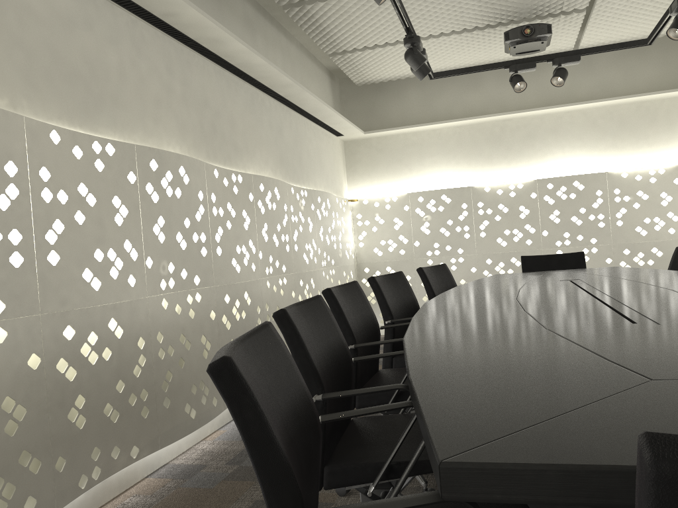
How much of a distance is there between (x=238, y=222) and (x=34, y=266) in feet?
5.10

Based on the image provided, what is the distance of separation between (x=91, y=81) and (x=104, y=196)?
0.48 m

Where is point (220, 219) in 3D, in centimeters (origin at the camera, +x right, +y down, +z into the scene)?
(-64, -19, 319)

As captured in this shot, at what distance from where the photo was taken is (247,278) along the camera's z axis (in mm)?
3403

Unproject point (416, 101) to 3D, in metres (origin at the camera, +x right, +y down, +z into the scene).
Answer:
(0.78, -1.52, 5.86)

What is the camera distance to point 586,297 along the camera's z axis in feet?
6.77

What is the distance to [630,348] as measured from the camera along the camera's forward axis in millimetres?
1108

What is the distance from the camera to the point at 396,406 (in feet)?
3.89

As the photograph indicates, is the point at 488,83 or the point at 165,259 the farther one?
the point at 488,83

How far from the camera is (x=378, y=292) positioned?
9.07 feet

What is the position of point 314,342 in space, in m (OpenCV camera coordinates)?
(-0.07, 0.24, 1.58)

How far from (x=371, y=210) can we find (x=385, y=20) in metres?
2.09

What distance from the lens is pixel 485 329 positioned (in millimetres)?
1490

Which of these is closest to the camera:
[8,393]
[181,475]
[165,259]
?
[8,393]

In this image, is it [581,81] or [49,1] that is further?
[581,81]

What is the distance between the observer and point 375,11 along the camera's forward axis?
3993 millimetres

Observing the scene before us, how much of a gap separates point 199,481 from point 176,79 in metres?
1.92

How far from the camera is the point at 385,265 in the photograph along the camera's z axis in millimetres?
5825

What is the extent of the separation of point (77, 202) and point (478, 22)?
131 inches

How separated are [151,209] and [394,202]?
3.54 meters

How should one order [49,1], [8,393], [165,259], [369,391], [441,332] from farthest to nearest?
[165,259] → [49,1] → [8,393] → [441,332] → [369,391]

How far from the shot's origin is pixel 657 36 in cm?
366

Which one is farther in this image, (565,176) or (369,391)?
(565,176)
